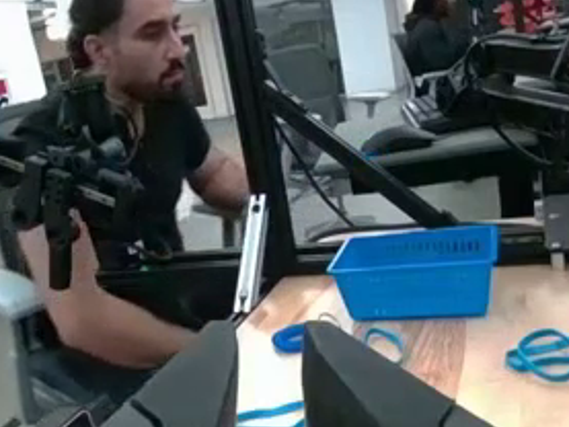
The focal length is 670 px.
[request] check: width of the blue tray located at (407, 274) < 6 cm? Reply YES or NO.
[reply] NO.
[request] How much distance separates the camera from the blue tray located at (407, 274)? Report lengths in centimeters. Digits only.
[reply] 62.0
